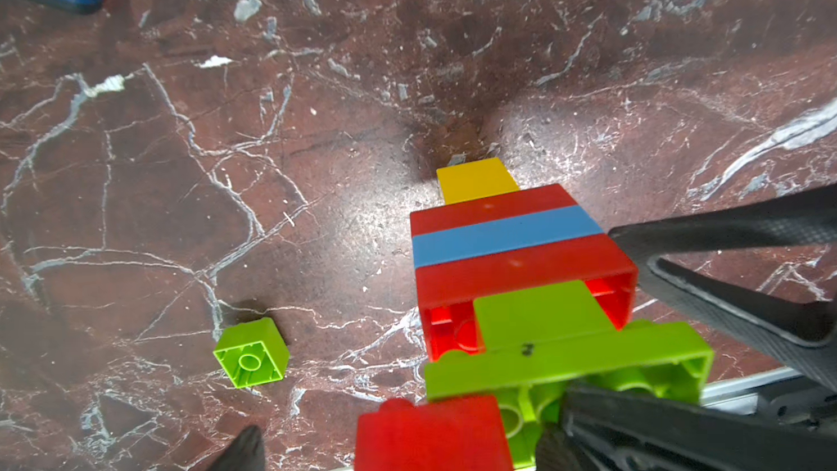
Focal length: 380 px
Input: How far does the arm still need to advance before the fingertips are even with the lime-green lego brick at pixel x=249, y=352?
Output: 10.9 centimeters from the fingertips.
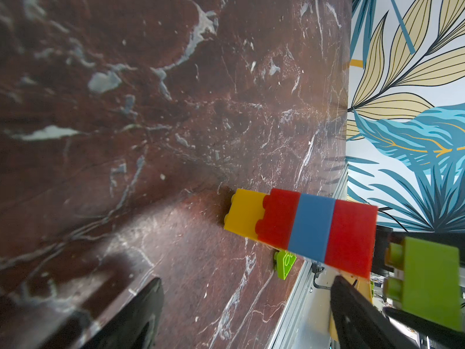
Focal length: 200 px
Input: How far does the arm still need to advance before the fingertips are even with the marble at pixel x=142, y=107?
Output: 3.7 centimeters from the fingertips.
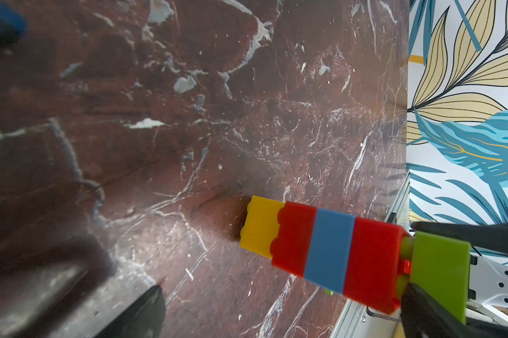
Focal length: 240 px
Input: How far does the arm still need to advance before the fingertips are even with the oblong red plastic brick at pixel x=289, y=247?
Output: 3.7 centimeters from the fingertips.
